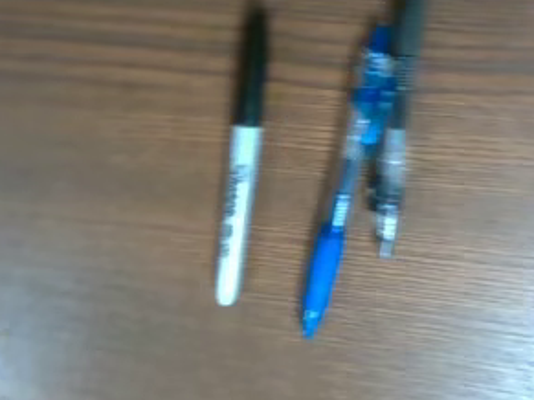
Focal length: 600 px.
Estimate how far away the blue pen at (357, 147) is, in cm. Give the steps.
Physical size ≈ 14.1 cm
Edge pixels: (306, 336), (388, 35)
Apparent size = √((388 − 306)² + (336 − 35)²) = 312 px
Depth = focal length × physical size / apparent size = 600 × 14.1 / 312 = 27.1 cm
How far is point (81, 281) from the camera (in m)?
0.301
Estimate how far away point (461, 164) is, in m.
0.258
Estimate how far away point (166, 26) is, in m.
0.271
